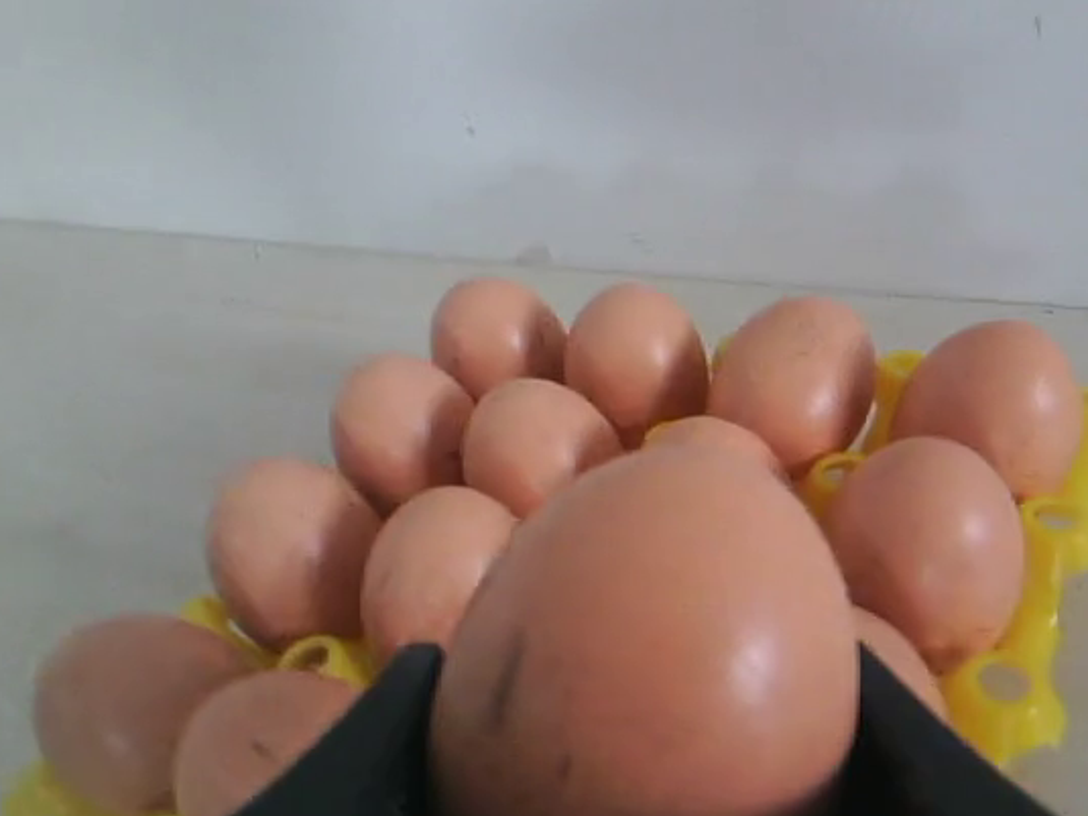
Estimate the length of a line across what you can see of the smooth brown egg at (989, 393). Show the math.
True size ≈ 4.0 cm
Endpoints: (921, 361), (1081, 437)
Size in pixels = √((1081 - 921)² + (437 - 361)²) = 177 px
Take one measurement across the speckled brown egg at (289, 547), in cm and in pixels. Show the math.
True size ≈ 4.7 cm
Endpoints: (272, 646), (305, 462)
Size in pixels = √((305 - 272)² + (646 - 462)²) = 187 px
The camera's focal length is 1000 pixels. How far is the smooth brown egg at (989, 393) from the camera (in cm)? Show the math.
Depth = focal length × true size / size in pixels = 1000 × 4.0 / 177 = 22.6 cm
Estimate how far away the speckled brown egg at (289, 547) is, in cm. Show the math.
Depth = focal length × true size / size in pixels = 1000 × 4.7 / 187 = 25.1 cm
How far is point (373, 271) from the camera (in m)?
0.494
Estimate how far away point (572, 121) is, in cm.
40.3
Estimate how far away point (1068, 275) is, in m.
0.350
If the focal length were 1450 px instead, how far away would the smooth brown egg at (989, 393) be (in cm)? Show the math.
Depth = focal length × true size / size in pixels = 1450 × 4.0 / 177 = 32.8 cm
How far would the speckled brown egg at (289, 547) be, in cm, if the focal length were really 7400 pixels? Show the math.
Depth = focal length × true size / size in pixels = 7400 × 4.7 / 187 = 186.0 cm
